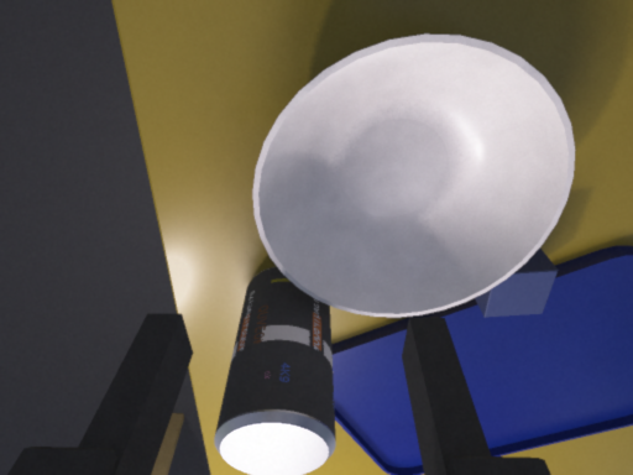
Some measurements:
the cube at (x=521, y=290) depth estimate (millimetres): 249
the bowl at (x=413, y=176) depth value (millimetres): 241
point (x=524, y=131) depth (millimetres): 200
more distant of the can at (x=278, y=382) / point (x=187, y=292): point (x=187, y=292)
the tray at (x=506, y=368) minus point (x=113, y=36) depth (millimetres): -638
